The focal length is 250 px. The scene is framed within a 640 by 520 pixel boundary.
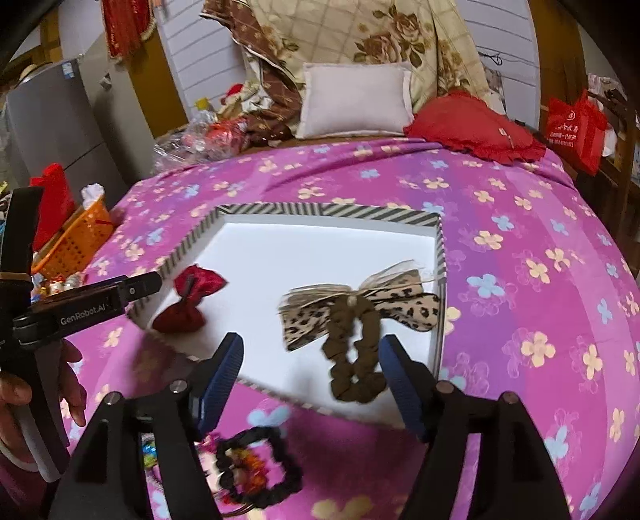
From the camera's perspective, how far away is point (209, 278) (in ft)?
0.918

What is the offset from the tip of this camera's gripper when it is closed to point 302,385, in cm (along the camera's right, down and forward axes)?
(-0.7, 5.4, 5.7)

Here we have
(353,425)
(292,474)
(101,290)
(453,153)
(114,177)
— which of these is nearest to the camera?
(101,290)

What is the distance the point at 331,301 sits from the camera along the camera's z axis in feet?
0.693

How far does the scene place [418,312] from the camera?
180 millimetres

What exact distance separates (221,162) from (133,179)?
1.322 m

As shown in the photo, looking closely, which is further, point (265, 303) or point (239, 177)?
point (239, 177)

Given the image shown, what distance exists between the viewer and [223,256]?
1.066 feet

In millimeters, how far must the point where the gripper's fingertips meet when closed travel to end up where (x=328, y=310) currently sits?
88

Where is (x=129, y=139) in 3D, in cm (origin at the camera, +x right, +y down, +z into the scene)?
(-125.8, -93.7, 117.2)

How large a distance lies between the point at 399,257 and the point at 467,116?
0.533m

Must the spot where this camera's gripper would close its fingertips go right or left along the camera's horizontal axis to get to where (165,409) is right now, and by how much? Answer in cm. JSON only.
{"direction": "left", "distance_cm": 4.7}

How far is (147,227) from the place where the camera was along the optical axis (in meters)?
0.486

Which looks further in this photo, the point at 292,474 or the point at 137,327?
the point at 137,327

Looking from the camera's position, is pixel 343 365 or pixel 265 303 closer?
pixel 343 365

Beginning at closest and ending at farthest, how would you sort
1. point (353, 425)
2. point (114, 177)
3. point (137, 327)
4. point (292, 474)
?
1. point (292, 474)
2. point (353, 425)
3. point (137, 327)
4. point (114, 177)

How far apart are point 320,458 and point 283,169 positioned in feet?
1.655

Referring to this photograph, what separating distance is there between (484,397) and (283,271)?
0.792 feet

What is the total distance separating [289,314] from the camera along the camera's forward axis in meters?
0.229

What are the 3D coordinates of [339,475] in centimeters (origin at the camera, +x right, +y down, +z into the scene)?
(2.2, 14.3, 12.9)

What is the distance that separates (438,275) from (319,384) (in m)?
0.143

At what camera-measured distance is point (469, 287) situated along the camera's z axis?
0.695 feet

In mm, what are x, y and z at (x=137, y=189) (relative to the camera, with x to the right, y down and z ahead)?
(-636, -313, 706)

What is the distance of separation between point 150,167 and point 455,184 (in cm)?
176.3

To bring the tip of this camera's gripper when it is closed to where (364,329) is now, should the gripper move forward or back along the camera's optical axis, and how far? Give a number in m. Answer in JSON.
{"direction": "forward", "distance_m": 0.053}

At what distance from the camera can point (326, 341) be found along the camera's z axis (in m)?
0.185

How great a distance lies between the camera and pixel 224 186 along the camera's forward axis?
0.519 metres
